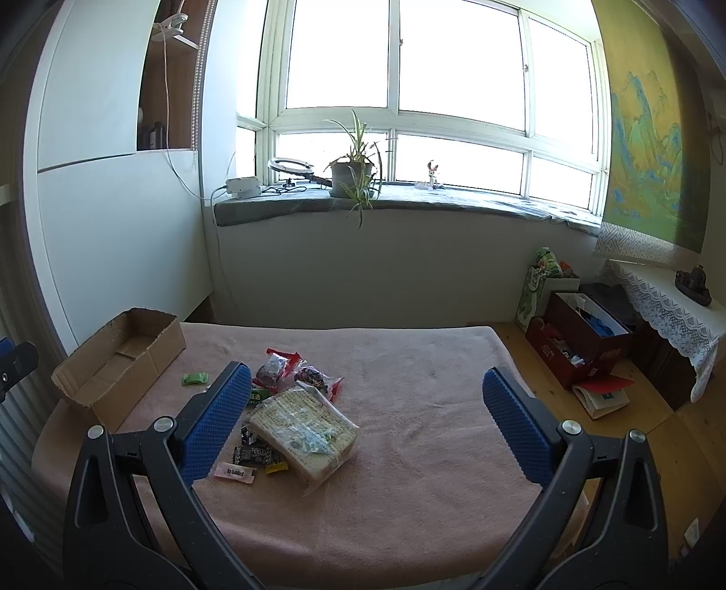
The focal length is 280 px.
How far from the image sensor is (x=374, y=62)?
48.99 inches

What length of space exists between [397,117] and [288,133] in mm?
628

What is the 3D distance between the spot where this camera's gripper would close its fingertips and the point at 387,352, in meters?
0.347

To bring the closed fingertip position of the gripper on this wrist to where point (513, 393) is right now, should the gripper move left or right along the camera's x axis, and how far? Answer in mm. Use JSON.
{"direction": "right", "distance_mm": 51}

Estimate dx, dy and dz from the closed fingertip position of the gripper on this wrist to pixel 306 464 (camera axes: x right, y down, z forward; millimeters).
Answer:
(-60, 144, 108)

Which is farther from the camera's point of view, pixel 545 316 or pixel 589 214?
pixel 589 214

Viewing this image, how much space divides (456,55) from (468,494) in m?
1.963

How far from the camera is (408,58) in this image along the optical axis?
1229 mm

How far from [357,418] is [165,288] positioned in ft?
2.211

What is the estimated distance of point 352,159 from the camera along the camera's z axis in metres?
0.818

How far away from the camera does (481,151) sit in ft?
4.791

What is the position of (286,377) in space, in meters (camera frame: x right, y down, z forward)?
(-0.111, 0.130, 0.373)

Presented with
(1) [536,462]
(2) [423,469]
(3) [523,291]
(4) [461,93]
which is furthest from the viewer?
(4) [461,93]

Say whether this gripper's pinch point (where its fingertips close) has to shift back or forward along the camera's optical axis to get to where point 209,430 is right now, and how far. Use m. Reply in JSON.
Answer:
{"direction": "back", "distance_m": 0.057}

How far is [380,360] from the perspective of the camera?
1.468 feet

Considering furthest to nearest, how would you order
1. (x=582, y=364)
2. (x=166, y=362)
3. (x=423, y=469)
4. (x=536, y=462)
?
(x=582, y=364), (x=166, y=362), (x=423, y=469), (x=536, y=462)

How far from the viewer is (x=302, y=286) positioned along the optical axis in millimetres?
926

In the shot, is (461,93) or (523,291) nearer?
(523,291)

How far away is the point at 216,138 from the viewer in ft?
2.738

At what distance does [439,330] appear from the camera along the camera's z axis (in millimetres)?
524

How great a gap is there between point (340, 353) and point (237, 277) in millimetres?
622

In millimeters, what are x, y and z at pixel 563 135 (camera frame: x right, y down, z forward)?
(1382, -1052, 1364)

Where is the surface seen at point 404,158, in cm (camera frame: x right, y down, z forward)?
(23.0, -73.9, 148.7)

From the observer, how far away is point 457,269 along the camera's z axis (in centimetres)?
92.4

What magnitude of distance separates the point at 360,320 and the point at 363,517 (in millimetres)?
781

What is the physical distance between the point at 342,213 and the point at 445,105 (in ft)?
3.733

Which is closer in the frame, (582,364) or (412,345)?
(412,345)
